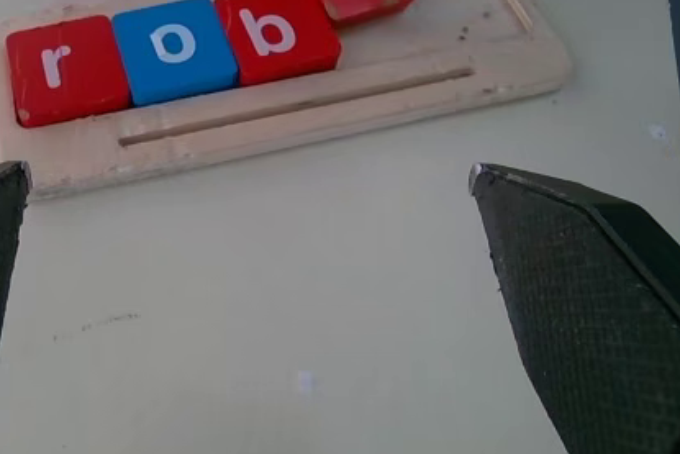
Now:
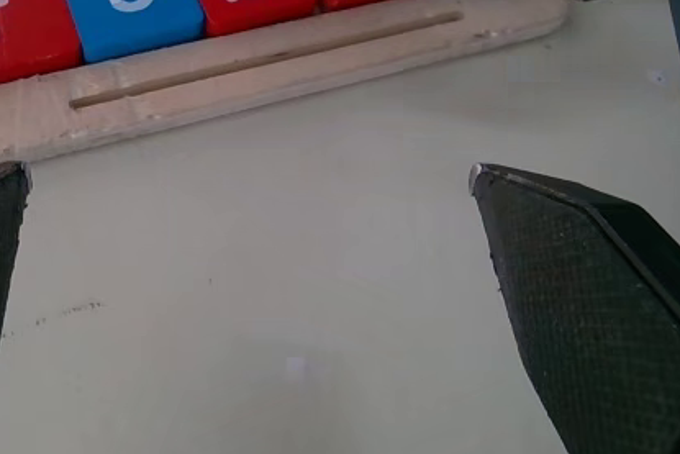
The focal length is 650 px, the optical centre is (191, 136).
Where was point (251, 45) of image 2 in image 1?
[278, 94]
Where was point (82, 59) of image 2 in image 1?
[131, 103]
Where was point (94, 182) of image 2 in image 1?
[136, 210]
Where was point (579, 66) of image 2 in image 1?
[582, 120]
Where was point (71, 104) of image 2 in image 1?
[120, 141]
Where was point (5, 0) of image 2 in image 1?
[68, 50]
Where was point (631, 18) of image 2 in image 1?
[637, 77]
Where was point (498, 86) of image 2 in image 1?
[504, 136]
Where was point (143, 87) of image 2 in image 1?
[182, 129]
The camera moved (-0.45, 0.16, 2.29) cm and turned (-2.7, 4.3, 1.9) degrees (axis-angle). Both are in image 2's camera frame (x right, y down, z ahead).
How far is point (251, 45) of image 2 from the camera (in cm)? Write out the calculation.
Match in image 1: (278, 94)
Lens distortion: small
Without the rotation = (278, 94) rotated by (2.7, -4.3, -1.9) degrees = (227, 61)
Parallax in x = 227 − 251 = -24 px
Pixels from centre = 227 − 191 = 36 px
Depth = (focal length × move right − pixels from centre × move ahead) ÷ parallax = (650 × (-0.45) − 36 × 2.29) ÷ (-24) = (-292.5 − 82.44) ÷ (-24) = -374.94 ÷ (-24) = 15.6 cm
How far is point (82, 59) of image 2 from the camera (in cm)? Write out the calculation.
Match in image 1: (131, 103)
Lens distortion: small
Without the rotation = (131, 103) rotated by (2.7, -4.3, -1.9) degrees = (79, 75)
Parallax in y = 75 − 59 = 16 px
Pixels from centre = 75 − 136 = -61 px
Depth = (focal length × move down − pixels from centre × move ahead) ÷ parallax = (650 × 0.16 − (-61) × 2.29) ÷ 16 = (104 − (-139.69)) ÷ 16 = 243.69 ÷ 16 = 15.2 cm
